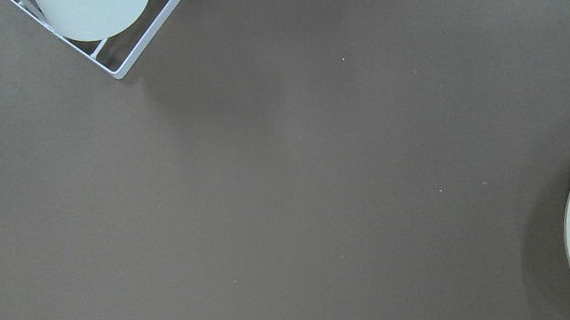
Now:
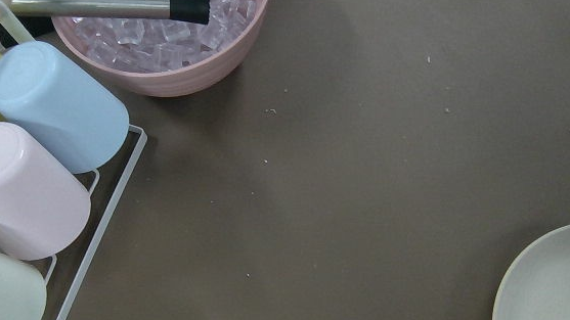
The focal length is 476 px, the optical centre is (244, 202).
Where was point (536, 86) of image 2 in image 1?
out of view
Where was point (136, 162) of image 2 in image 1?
out of view
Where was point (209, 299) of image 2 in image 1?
[296, 70]
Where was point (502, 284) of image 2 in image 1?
out of view
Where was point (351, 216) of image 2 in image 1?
[471, 31]
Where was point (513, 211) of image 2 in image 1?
out of view
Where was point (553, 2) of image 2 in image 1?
out of view
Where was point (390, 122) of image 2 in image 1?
out of view
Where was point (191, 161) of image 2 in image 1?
out of view
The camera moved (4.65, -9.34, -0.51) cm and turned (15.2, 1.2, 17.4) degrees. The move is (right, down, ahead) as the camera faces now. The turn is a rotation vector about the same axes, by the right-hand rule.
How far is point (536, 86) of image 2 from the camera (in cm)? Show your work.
In image 1: out of view, so can't triangulate
Estimated depth ≈ 45.0 cm
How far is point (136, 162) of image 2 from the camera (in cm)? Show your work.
In image 1: out of view, so can't triangulate
Estimated depth ≈ 45.6 cm
